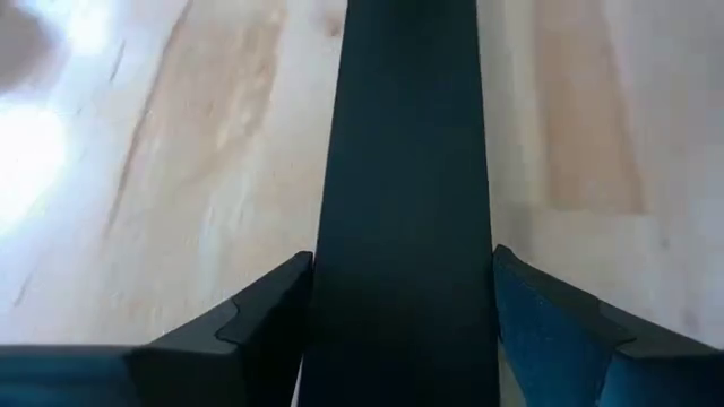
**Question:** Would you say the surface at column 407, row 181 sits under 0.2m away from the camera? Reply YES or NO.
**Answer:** YES

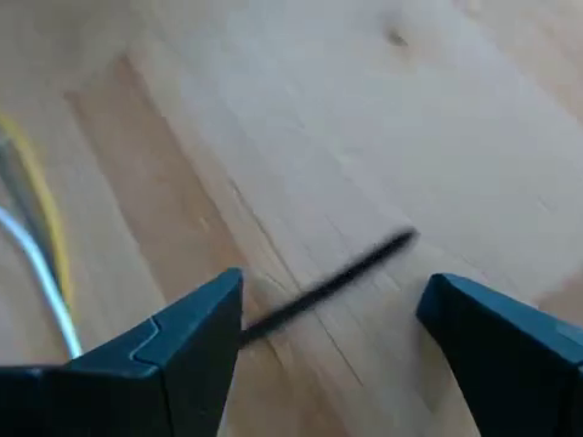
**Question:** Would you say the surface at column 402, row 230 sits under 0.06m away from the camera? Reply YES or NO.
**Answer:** NO

